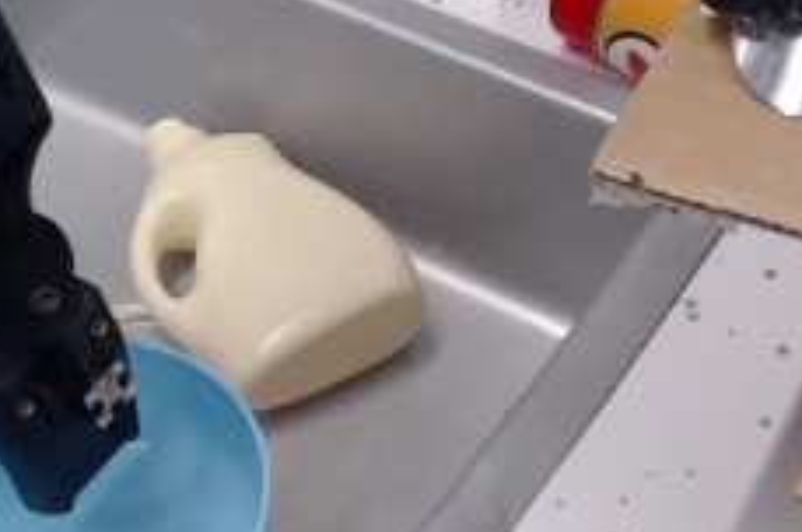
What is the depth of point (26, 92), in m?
0.385
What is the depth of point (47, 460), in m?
0.391
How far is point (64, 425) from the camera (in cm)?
40.5
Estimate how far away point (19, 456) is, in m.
0.393
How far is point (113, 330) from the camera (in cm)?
39.1
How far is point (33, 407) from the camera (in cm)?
38.0
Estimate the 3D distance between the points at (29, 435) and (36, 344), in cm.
1.9
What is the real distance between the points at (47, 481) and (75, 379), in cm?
3.4
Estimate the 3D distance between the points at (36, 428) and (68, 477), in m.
0.022
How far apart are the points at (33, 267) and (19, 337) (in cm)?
1.4
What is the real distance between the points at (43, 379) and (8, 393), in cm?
0.9
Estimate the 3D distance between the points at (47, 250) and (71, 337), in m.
0.016
